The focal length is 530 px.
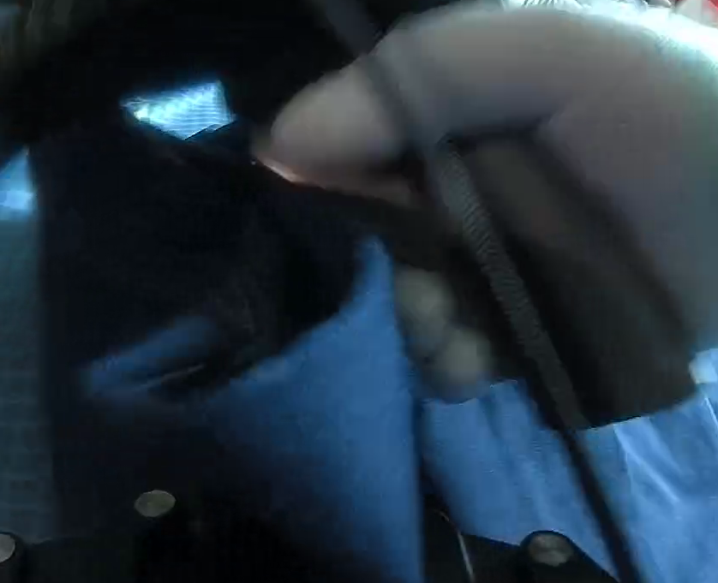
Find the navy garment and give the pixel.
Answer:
[200, 300]

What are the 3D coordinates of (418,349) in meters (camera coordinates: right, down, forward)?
(0.013, 0.012, 0.112)

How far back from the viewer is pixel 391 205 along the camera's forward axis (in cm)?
10.4

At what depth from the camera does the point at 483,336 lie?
104 millimetres

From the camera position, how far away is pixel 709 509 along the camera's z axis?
0.549 ft

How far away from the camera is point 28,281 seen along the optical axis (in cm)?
22.6

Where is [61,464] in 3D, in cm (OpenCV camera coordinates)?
(-10.4, 6.3, 16.0)

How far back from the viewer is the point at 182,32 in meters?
0.09

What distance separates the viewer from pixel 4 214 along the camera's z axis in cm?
26.2

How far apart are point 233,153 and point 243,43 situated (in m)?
0.03

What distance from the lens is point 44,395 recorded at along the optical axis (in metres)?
0.18

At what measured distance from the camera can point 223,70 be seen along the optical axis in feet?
0.35
